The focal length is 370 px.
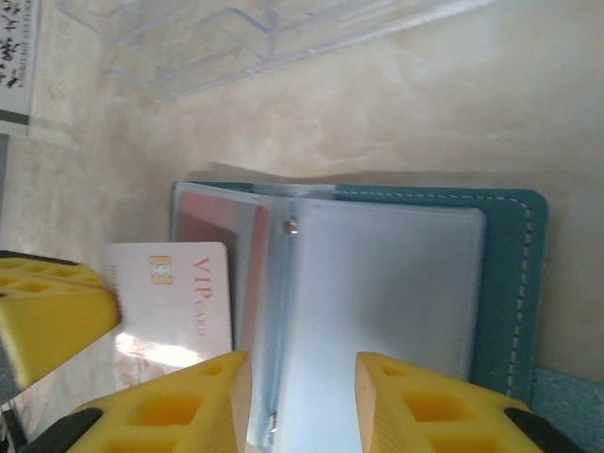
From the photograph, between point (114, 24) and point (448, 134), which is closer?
point (448, 134)

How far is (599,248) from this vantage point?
8.0cm

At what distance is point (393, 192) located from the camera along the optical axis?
110mm

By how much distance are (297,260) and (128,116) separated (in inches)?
7.24

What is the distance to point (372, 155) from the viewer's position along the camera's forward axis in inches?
4.67

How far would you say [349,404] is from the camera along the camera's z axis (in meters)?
0.112

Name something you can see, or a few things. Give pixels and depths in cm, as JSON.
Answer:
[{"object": "flat teal-blue folding card holder", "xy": [514, 283], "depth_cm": 8.7}, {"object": "white plastic VIP card", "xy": [175, 302], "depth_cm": 14.6}]

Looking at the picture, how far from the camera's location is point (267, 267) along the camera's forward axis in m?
0.133

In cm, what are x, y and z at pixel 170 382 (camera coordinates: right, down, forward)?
(-2.6, 3.0, 7.3)

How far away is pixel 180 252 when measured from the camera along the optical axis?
0.467 ft

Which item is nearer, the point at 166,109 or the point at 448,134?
the point at 448,134

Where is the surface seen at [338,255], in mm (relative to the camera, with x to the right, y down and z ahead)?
(11, 8, 116)

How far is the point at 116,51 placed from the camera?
0.862 feet

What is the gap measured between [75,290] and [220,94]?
10.6 cm

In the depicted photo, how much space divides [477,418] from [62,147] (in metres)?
0.387

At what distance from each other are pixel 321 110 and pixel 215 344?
0.096 m

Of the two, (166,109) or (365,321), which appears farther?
(166,109)

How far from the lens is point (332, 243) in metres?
0.118
